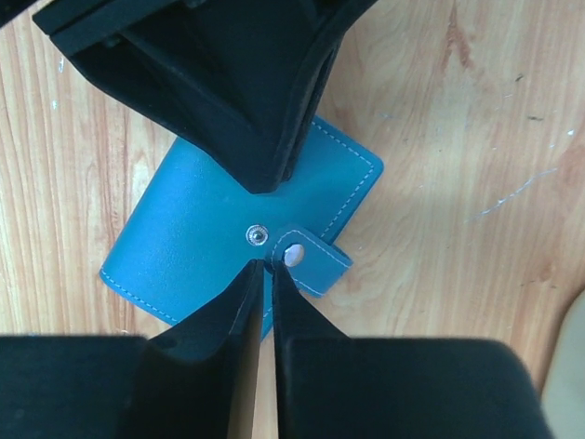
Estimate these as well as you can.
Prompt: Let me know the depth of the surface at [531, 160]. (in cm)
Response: It's roughly 17.4 cm from the lens.

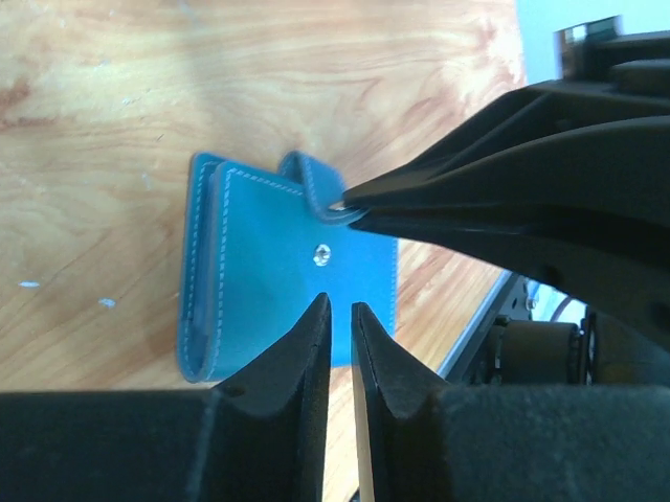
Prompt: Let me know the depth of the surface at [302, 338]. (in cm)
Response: It's roughly 10.7 cm from the lens.

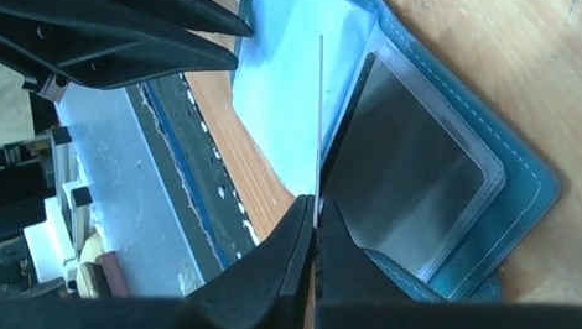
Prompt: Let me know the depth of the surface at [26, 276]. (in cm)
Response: It's roughly 105.2 cm from the lens.

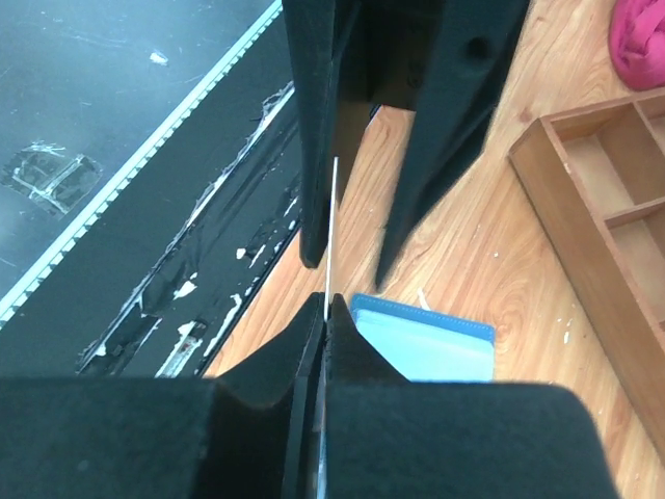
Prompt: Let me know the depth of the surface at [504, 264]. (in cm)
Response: It's roughly 34.0 cm from the lens.

